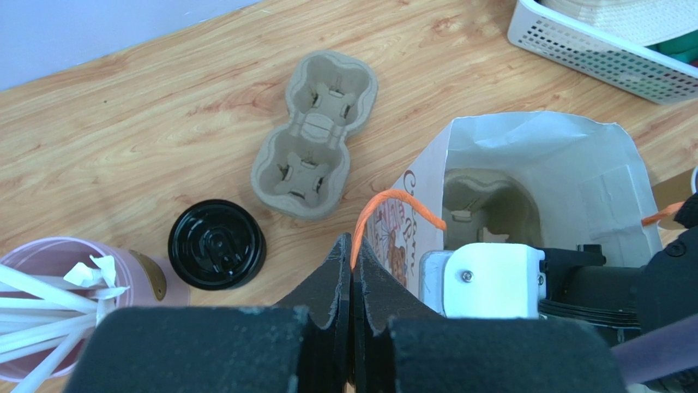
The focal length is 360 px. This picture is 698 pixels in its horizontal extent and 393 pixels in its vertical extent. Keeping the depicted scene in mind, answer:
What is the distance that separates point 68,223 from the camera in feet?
1.40

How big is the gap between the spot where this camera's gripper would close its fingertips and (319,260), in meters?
0.30

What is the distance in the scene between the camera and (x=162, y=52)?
494 mm

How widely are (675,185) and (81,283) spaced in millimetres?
630

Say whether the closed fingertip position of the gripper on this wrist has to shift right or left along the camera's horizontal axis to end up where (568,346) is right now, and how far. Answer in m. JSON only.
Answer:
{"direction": "right", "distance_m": 0.020}

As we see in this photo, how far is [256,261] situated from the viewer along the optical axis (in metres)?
0.37

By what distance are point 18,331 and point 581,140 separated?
1.379 ft

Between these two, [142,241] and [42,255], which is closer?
[42,255]

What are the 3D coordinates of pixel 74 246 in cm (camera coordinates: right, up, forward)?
(-22.9, -3.8, 28.6)

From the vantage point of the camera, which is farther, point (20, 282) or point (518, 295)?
point (20, 282)

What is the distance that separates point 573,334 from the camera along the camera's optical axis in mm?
32

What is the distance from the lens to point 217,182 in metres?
0.46

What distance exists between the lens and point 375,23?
1.779 feet

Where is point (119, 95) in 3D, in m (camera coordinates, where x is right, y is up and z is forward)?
(-0.316, 0.140, 0.472)

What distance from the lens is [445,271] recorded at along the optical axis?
15.4 cm

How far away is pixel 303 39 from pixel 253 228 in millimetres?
311

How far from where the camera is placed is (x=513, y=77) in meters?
0.54

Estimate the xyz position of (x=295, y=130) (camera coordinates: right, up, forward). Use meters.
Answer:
(-0.071, 0.083, 0.428)

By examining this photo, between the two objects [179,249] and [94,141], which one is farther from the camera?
[94,141]

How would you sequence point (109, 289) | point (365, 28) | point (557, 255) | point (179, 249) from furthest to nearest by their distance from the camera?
point (365, 28)
point (179, 249)
point (109, 289)
point (557, 255)

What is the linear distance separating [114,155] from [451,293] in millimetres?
471

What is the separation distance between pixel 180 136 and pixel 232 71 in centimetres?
11.7

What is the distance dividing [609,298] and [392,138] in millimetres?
358

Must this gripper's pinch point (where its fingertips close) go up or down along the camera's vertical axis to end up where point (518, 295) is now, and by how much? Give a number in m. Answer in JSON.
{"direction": "down", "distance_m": 0.021}

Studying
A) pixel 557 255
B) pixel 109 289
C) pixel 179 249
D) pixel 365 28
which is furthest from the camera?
pixel 365 28

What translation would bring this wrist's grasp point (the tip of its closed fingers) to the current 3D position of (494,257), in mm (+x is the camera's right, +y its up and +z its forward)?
(61, -6, 3)

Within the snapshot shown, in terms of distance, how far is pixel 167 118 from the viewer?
1.546ft
